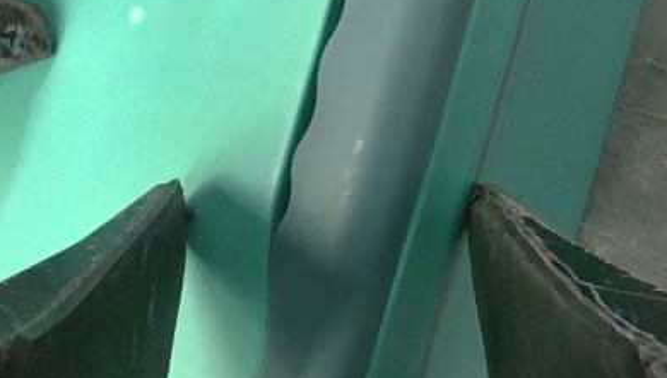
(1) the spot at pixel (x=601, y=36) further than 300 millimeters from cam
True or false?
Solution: False.
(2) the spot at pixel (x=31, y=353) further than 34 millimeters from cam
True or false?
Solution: True.
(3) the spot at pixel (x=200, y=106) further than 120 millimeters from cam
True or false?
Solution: True.
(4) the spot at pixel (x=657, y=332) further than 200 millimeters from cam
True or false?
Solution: False.
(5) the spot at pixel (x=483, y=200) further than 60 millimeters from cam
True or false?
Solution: True.
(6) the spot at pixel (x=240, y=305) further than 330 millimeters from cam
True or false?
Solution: False.
